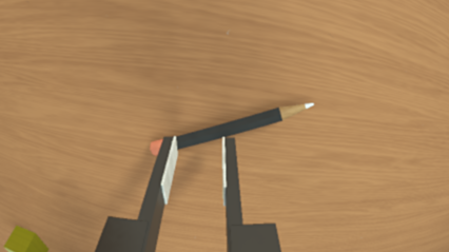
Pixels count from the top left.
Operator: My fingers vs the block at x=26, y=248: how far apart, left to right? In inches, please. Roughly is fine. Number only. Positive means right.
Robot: -10
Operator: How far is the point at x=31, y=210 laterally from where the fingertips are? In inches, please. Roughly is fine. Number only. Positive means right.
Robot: -8
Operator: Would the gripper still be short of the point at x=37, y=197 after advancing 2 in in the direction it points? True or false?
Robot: False
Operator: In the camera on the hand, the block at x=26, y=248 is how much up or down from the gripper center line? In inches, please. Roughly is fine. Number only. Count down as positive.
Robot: 7
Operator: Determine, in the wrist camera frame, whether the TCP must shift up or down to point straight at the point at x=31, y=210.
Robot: down
